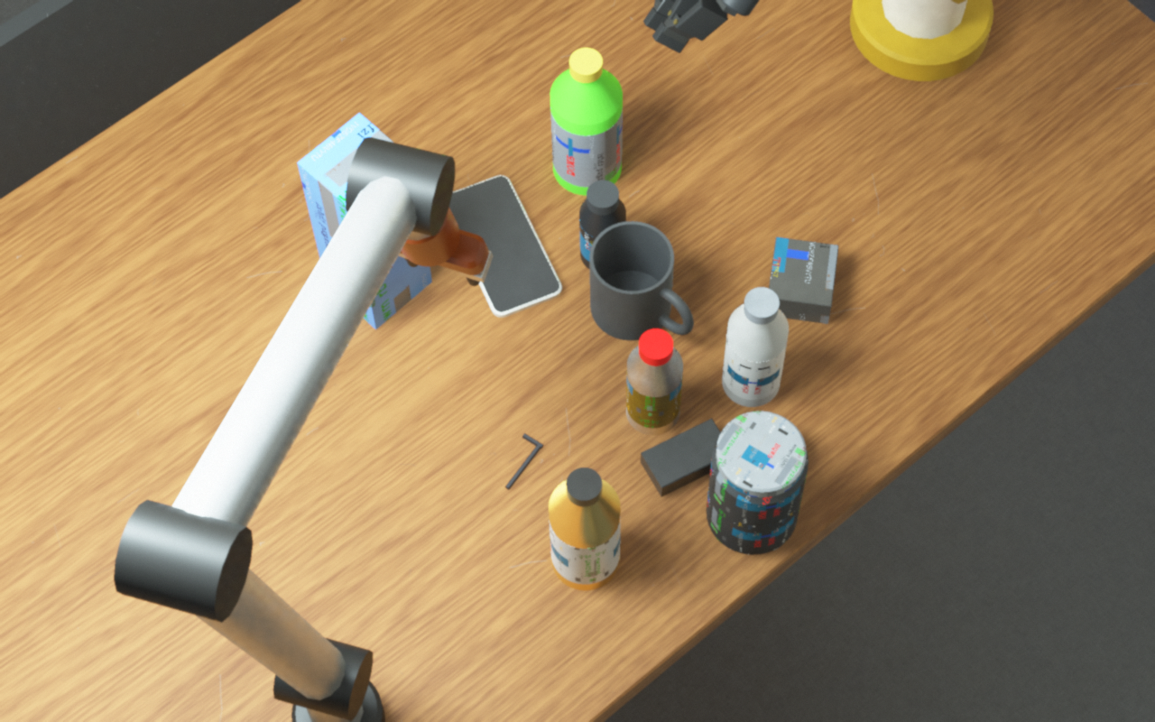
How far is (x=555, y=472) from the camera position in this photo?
74.34 inches

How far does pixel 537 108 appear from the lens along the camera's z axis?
2075 mm

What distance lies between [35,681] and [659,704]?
3.617 feet

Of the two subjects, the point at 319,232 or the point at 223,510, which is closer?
the point at 223,510

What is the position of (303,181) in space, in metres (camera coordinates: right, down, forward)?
(-0.240, -0.157, 1.818)

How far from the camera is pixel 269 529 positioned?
1865 mm

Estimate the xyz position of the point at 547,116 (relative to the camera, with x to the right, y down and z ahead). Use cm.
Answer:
(-3.0, -24.3, 207.1)

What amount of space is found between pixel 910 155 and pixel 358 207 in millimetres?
775

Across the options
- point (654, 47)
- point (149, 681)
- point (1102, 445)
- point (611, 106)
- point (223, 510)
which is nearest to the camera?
point (223, 510)

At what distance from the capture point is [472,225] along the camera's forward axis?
2003 millimetres

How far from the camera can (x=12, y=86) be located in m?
1.926

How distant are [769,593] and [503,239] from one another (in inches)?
38.02

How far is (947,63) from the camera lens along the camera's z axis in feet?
6.756

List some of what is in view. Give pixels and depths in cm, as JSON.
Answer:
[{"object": "phone", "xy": [510, 245], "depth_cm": 199.2}, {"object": "bottle", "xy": [654, 384], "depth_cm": 182.0}]

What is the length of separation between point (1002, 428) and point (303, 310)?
1.730 metres

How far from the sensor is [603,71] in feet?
6.278

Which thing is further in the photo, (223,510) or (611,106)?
(611,106)

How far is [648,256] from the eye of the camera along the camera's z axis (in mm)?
1951
